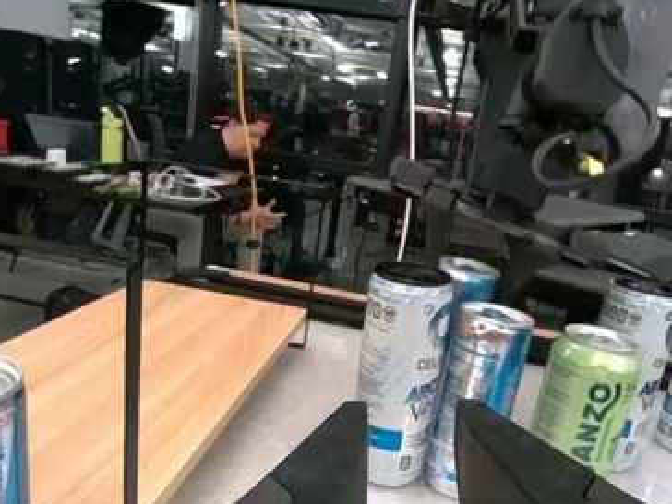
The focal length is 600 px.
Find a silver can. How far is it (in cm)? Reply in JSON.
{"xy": [410, 292], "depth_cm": 37.9}
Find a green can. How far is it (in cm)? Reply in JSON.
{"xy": [591, 381], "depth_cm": 42.8}
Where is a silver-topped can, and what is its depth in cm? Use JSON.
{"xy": [492, 329], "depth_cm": 39.5}
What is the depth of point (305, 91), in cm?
341.3
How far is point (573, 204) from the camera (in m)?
1.405
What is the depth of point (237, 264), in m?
2.774
